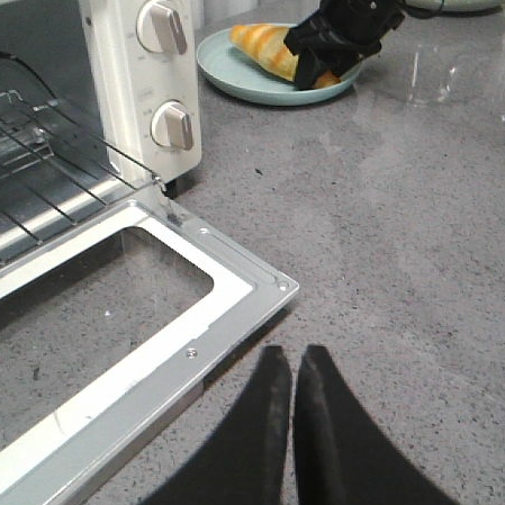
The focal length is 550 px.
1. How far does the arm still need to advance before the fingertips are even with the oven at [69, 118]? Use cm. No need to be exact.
34 centimetres
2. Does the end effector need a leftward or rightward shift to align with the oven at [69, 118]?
left
